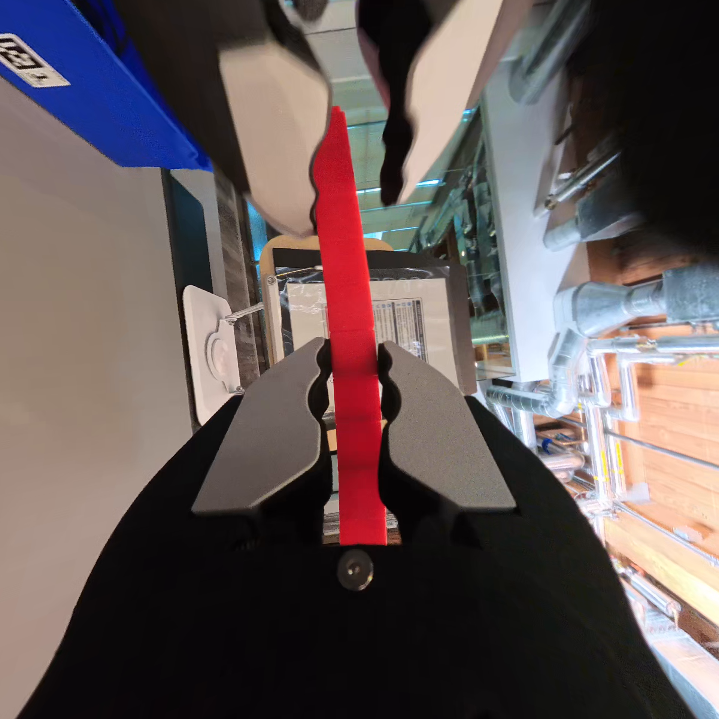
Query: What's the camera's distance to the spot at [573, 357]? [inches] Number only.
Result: 100.4
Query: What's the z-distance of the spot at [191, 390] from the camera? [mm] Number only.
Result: 452
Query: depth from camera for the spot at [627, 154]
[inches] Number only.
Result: 11.4
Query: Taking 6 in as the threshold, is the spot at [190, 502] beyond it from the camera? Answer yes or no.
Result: no
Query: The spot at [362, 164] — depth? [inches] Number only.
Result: 181.9
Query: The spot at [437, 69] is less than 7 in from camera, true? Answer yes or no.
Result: yes
